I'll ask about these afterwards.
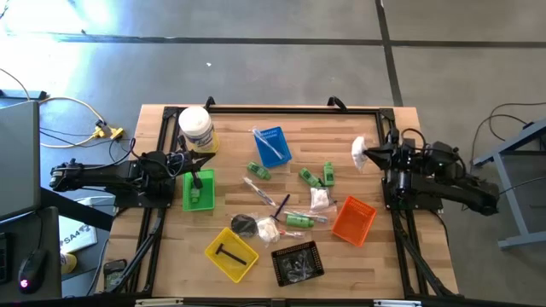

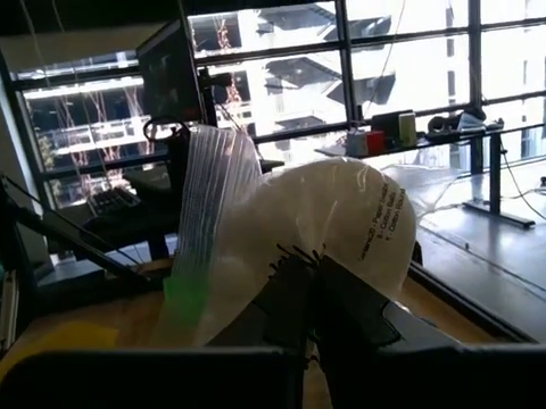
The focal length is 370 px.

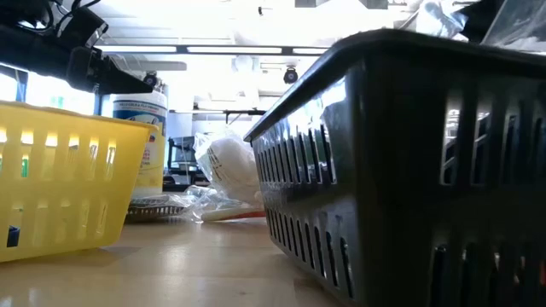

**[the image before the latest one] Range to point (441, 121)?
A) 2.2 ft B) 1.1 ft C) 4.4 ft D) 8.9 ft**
D

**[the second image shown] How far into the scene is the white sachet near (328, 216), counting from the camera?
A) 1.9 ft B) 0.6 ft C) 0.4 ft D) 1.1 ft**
C

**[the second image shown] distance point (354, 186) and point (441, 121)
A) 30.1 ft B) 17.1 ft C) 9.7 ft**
C

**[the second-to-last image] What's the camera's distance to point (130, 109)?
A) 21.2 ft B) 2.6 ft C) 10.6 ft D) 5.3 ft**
C

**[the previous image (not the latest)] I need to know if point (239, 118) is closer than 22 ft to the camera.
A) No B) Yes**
B

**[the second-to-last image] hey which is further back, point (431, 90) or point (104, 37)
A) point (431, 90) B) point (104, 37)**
A

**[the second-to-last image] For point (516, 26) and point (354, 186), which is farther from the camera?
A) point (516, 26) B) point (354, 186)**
A

